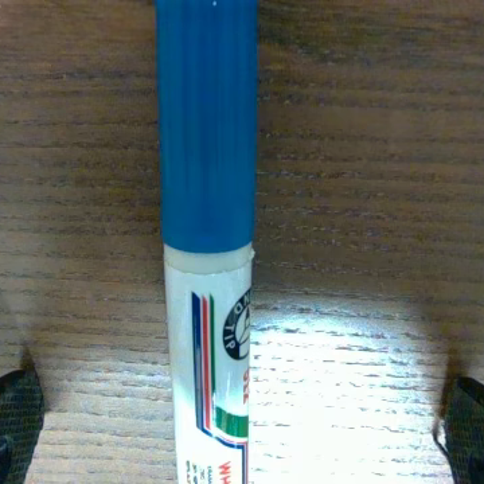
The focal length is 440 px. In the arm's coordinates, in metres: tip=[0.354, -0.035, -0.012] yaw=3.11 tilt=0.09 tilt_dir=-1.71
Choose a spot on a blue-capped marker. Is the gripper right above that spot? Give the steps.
Blue-capped marker: pixel (206, 27)
Spot straight below the gripper: (236, 397)
Gap right in the image ≈ -0.004 m
Gap up in the image ≈ 0.071 m
Image right, in the arm's axes = (cos(yaw), sin(yaw)) = (cos(3.11), sin(3.11)) = (-1.000, 0.032)
Image up, in the arm's axes = (-sin(yaw), cos(yaw)) = (-0.032, -1.000)
Move = gap right · image right + gap up · image up = -0.004 · (-1.000, 0.032) + 0.071 · (-0.032, -1.000) = (0.002, -0.071) m
Target = tip + move = (0.354, -0.035) + (0.002, -0.071) = (0.356, -0.106) m
Length of the move = √(0.002² + (-0.071)²) = 0.071 m
Lined up (within 0.02 m)? 0.071 ≥ 0.02, so no
